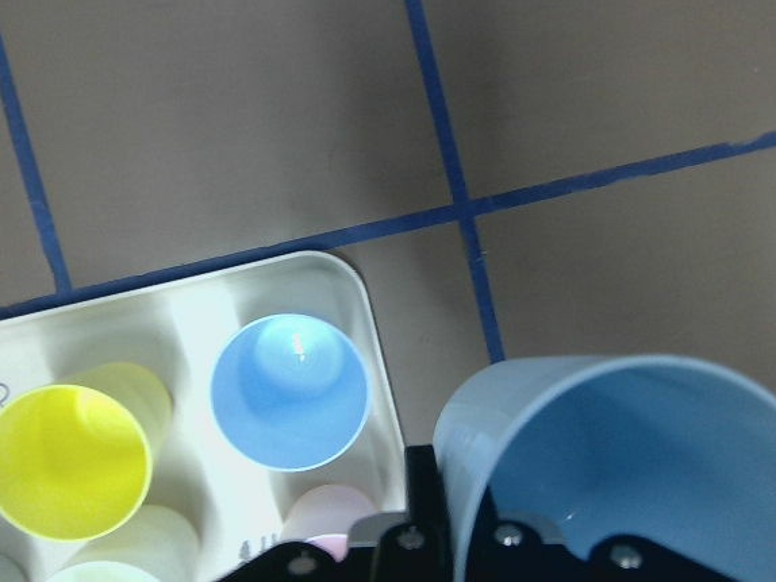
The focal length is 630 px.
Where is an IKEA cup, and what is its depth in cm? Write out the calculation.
Pixel: (69, 453)
Endpoints: (56, 384), (110, 531)
Size in the image = √((110 − 56)² + (531 − 384)²) = 157 px
True size ≈ 8.3 cm
Depth = focal length × true size / size in the image = 630 × 8.3 / 157 = 33.3 cm
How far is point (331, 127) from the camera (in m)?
0.365
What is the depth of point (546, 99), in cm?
37.5
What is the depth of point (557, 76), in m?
0.374
